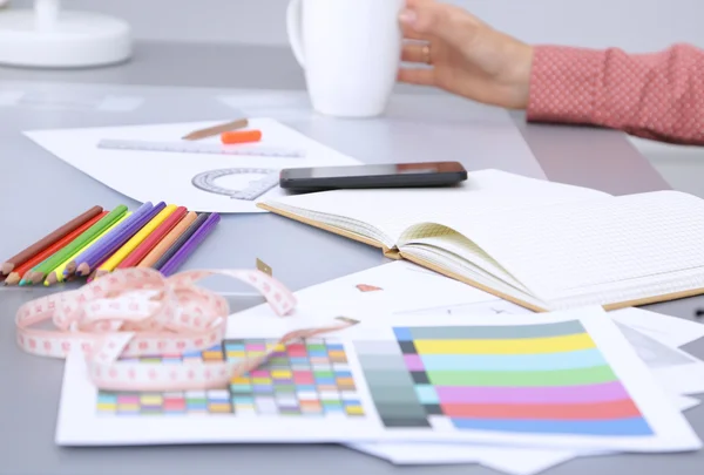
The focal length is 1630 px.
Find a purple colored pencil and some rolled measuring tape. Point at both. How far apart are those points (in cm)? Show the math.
Purple colored pencil: at (115, 241), depth ~ 98.4 cm
Rolled measuring tape: at (149, 327), depth ~ 86.9 cm
Gap across the image ~ 5.8 cm
Depth gap = 98.4 - 86.9 = 11.5 cm
Total distance = sqrt(gap across the image**2 + depth gap**2) = sqrt(5.8**2 + 11.5**2) = 12.9 cm
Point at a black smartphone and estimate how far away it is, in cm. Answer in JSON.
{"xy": [373, 176], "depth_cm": 113.2}
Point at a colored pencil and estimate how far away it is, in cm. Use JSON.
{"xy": [75, 245], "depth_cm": 97.8}
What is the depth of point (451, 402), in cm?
82.1
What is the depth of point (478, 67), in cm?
150.6
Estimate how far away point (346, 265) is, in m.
1.008
